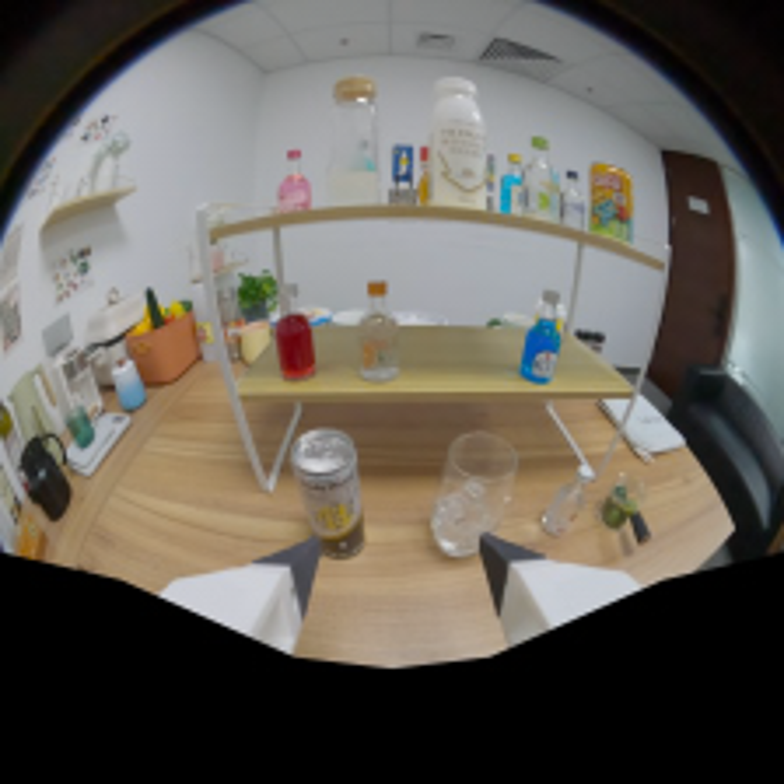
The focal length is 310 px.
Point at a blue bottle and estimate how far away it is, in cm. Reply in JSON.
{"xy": [540, 341], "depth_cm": 28.4}
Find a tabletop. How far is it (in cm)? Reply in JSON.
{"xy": [176, 509], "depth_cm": 32.6}
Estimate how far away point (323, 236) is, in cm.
180.1
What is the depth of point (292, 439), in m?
0.473
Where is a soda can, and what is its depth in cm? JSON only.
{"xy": [327, 491], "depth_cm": 23.3}
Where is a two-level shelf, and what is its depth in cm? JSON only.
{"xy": [439, 369], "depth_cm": 33.3}
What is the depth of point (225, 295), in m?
0.636
